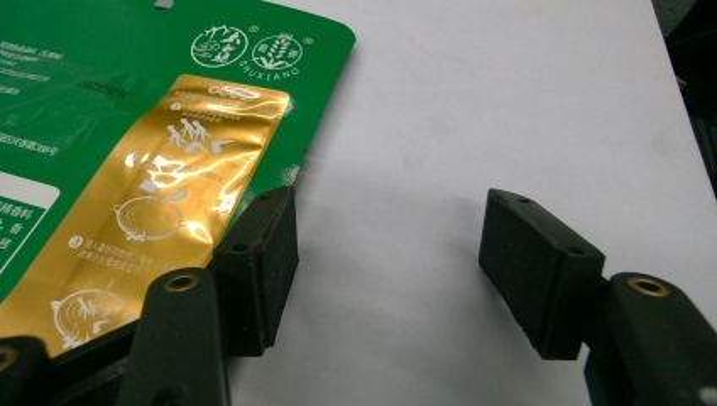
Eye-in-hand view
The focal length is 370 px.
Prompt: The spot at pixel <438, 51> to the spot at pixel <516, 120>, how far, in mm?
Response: 45 mm

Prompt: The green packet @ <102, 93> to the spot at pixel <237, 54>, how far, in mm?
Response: 47 mm

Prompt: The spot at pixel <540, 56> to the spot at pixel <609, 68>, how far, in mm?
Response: 28 mm

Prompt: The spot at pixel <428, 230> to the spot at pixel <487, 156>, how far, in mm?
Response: 37 mm

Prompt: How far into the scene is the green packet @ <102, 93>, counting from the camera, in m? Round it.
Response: 0.12 m

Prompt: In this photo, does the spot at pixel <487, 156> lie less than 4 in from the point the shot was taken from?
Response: no

